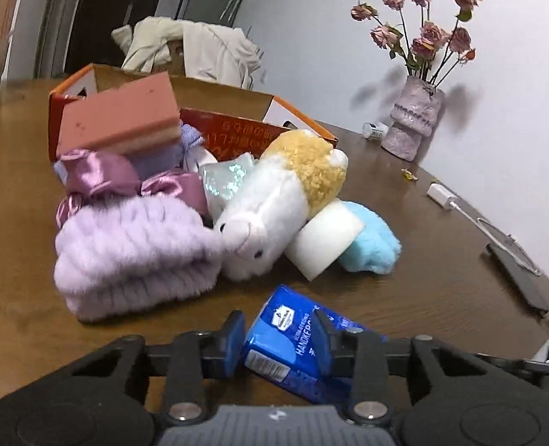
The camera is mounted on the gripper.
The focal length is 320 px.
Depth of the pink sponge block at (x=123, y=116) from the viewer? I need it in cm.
Roughly 21.6 cm
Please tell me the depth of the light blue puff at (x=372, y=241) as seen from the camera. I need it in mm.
Roughly 265 mm
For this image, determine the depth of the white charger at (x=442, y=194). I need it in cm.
Roughly 57.1 cm
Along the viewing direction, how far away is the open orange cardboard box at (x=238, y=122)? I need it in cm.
Roughly 31.7 cm
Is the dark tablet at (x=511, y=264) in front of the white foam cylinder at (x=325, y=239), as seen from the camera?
No
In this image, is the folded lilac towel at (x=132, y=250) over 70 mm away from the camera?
Yes
